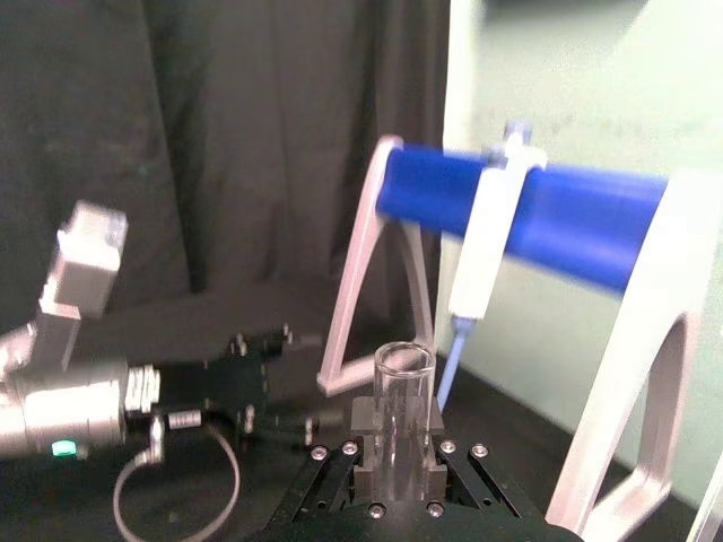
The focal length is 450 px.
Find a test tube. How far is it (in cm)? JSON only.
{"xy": [400, 384], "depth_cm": 13.1}
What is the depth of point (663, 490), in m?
0.369
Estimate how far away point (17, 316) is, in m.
0.609
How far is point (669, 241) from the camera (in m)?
0.238
